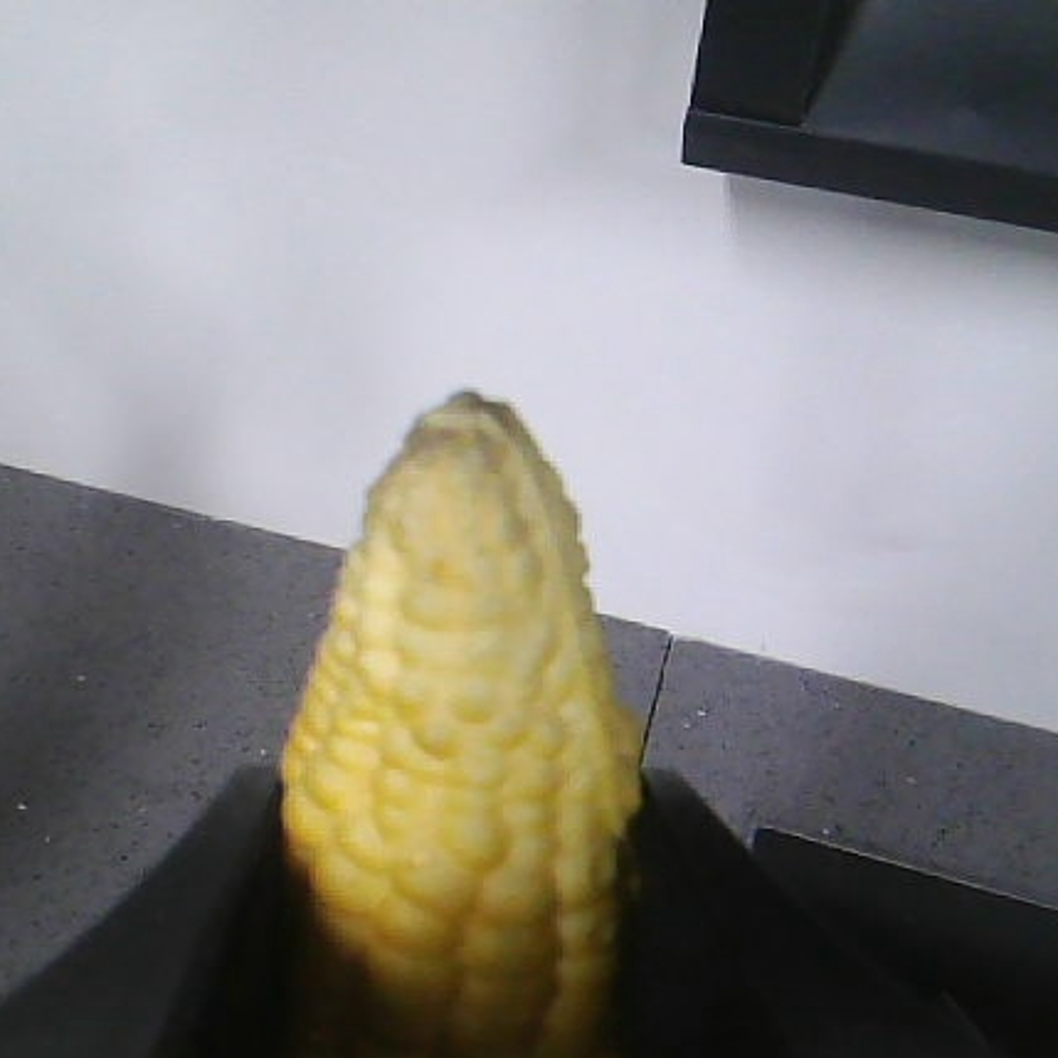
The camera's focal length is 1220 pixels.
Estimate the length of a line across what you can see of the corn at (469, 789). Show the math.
True span ≈ 3.1 cm
Edge pixels: (284, 789), (637, 789)
Apparent span = 637 - 284 = 353 px
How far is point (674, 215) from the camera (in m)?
0.495
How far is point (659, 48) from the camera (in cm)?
45.2
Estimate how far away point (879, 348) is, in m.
0.509
